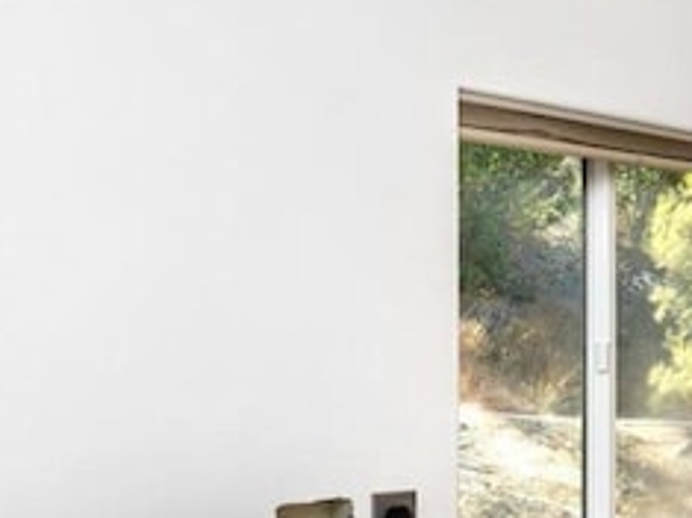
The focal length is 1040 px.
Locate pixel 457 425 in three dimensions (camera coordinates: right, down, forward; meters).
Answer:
(0.25, 0.37, 2.29)

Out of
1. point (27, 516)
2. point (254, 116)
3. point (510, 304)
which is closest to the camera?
point (27, 516)

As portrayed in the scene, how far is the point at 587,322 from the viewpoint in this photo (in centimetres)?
270

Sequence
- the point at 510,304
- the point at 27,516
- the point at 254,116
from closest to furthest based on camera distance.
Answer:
the point at 27,516 → the point at 254,116 → the point at 510,304

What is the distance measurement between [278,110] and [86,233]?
1.54ft

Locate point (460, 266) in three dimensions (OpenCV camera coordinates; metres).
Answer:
(0.27, 0.02, 2.47)

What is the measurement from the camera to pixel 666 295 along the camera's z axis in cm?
288

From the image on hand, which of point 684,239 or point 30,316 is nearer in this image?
point 30,316

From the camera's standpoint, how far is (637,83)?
2.66 metres

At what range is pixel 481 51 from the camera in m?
2.39

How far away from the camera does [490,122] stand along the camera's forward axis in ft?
7.92

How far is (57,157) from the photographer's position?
72.4 inches

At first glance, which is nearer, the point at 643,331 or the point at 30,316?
the point at 30,316

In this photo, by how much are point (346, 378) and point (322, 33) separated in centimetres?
69

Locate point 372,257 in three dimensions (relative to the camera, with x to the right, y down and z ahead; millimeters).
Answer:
(56, 1, 2184)

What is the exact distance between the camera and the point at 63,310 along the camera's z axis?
1814 millimetres

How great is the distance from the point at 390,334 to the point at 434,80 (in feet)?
1.83

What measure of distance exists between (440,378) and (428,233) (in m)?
0.31

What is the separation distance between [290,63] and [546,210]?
860 millimetres

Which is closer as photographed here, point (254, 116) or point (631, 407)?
point (254, 116)

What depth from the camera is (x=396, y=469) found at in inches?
84.6

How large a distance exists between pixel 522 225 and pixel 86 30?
46.5 inches

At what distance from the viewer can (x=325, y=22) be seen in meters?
2.17
